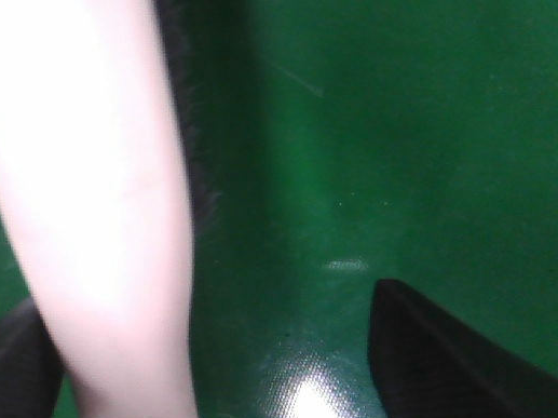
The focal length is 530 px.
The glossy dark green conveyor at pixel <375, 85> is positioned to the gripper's right.
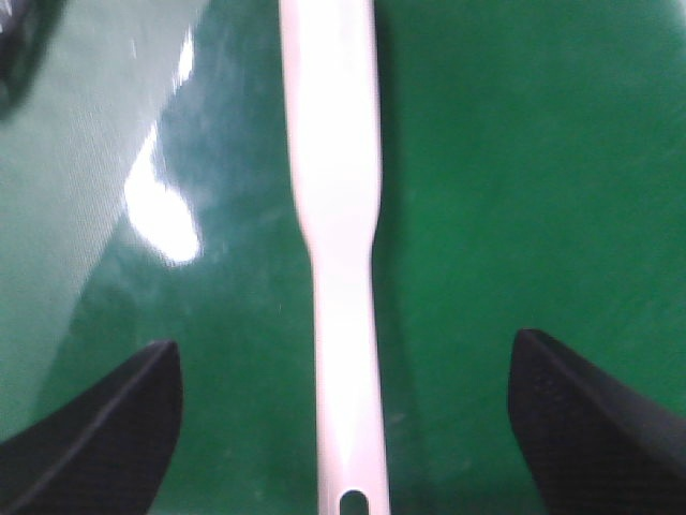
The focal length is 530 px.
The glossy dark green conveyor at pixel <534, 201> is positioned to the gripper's right.
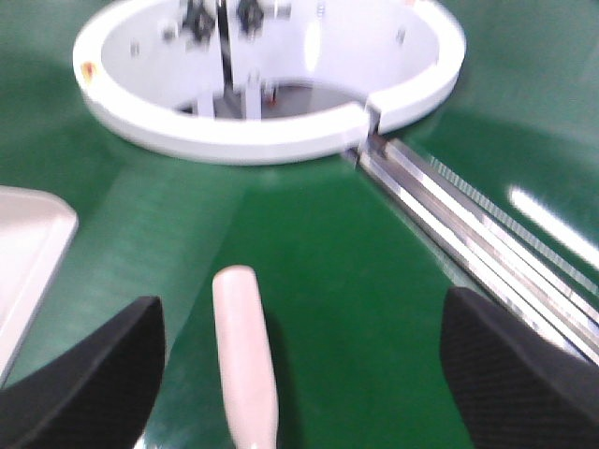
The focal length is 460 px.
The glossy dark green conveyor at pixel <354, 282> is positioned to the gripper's right.
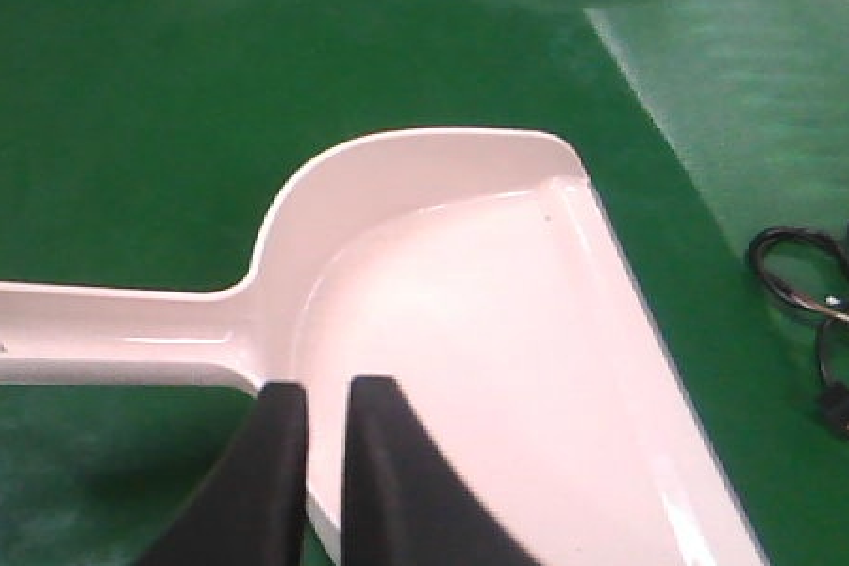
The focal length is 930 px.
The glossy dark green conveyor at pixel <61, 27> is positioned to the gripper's left.
